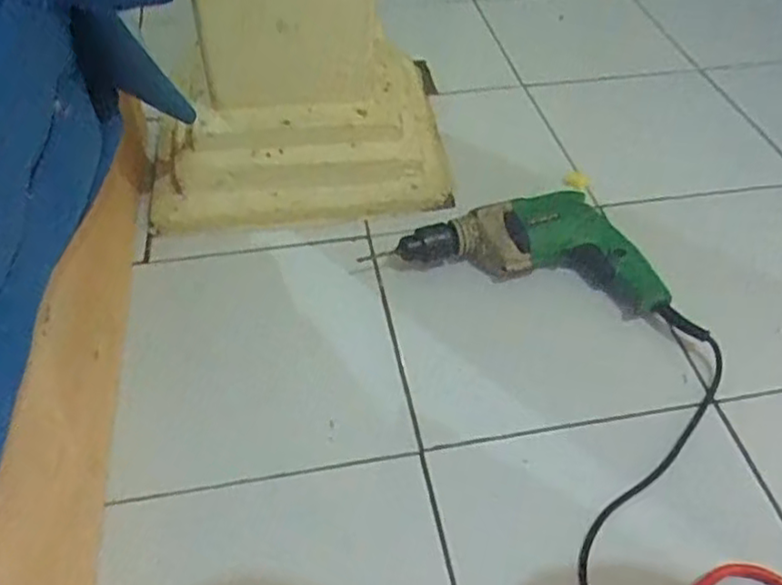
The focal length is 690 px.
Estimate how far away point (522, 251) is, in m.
0.754
